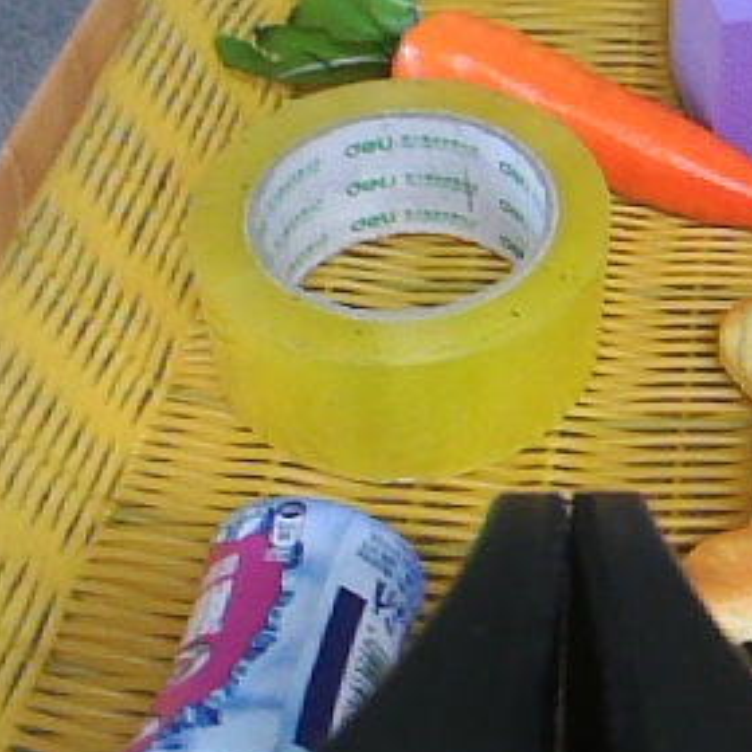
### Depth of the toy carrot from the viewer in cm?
42.4 cm

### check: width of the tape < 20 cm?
Yes

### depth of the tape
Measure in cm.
31.7 cm

